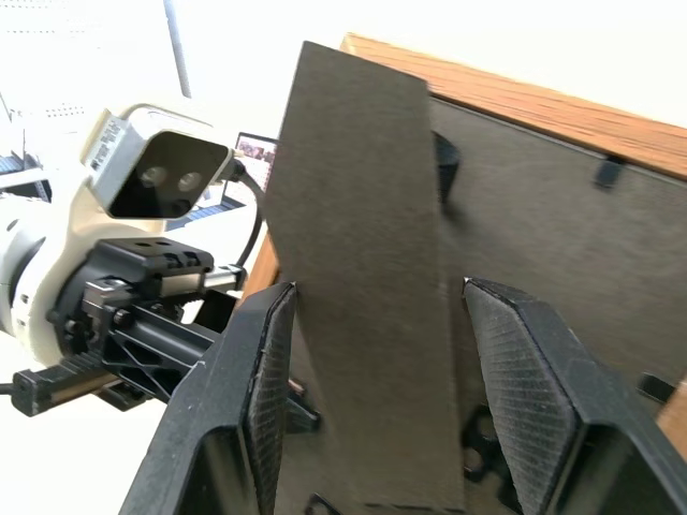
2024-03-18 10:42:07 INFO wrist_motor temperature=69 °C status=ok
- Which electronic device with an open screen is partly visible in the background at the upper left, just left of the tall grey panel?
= Laptop
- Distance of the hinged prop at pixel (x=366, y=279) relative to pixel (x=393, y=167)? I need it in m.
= 0.027
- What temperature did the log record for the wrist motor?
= The log recorded a wrist motor temperature of 69 °C.
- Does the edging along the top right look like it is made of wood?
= Yes, the edging has a brown wood grain.
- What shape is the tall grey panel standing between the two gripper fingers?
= A long, roughly rectangular strip
